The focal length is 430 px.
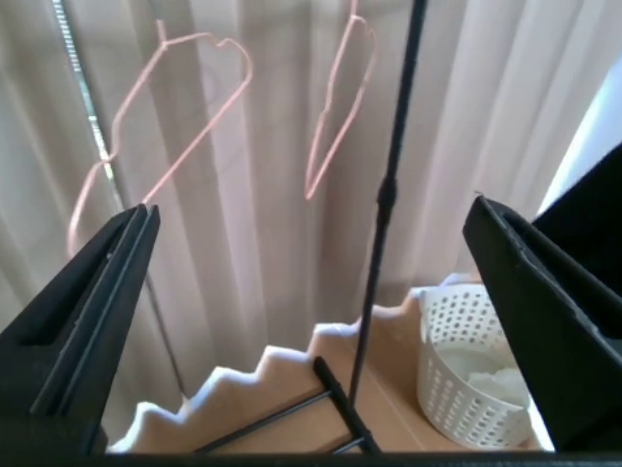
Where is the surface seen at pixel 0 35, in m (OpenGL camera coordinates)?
(-0.436, 0.278, -0.561)

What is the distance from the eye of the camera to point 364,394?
1.330 m

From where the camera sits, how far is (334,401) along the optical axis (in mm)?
1296

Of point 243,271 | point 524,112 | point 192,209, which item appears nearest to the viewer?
point 192,209

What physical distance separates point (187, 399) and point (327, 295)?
0.527m

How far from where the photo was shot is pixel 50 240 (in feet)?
2.510

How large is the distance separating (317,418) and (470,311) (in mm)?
554

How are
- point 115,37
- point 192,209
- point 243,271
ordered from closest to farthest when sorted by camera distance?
point 115,37 < point 192,209 < point 243,271

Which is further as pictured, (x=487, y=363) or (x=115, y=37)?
(x=487, y=363)

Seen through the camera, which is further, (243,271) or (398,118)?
(243,271)

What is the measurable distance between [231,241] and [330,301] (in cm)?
49.7

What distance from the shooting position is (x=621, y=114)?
130.6cm

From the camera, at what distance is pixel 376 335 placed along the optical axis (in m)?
1.503

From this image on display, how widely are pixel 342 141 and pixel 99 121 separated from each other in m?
0.513

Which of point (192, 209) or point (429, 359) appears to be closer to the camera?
point (192, 209)

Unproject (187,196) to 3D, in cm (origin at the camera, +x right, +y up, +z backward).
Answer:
(-26.1, 7.9, -87.9)

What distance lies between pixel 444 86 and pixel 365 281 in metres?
0.610

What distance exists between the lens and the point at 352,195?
1079mm

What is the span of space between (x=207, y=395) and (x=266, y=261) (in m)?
0.511

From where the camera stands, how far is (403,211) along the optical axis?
4.011 ft

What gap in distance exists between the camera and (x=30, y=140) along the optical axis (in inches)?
26.46

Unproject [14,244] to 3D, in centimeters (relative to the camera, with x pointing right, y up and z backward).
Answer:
(-51.6, -1.9, -70.0)

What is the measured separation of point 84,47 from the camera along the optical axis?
585 millimetres
